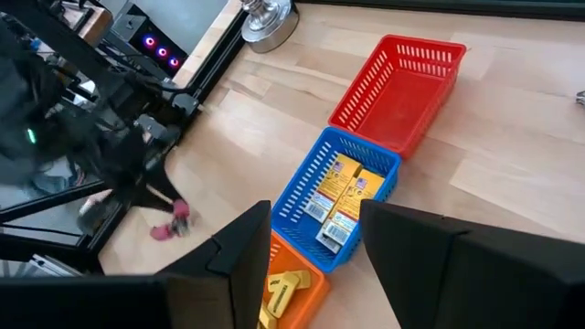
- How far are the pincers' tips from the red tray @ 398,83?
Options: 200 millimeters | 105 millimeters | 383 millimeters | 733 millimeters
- 383 millimeters
